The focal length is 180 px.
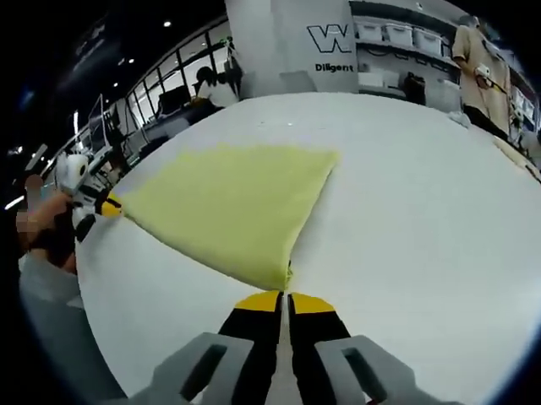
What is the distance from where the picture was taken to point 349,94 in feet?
2.292

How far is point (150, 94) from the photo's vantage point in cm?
328.0

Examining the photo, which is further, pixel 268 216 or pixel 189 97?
pixel 189 97

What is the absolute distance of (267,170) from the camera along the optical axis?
249mm

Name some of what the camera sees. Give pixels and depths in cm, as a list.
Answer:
- garment (232, 207): 20.6 cm

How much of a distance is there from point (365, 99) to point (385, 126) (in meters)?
0.377

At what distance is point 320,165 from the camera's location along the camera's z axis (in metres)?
0.230

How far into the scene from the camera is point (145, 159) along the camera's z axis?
519 mm

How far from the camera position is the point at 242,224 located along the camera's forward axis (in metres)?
0.183

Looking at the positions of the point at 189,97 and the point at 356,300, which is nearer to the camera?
the point at 356,300

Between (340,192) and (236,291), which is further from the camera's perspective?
(340,192)

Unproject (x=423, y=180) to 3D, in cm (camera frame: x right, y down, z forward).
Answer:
(19.9, -4.3, 18.7)

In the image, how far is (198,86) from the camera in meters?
1.459

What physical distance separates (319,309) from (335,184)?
6.31 inches

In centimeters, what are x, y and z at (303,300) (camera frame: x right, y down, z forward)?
(1.2, 4.9, 8.9)

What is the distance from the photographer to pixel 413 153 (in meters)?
0.237

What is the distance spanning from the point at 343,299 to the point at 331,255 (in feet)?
0.134

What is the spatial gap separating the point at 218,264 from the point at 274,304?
0.085 metres
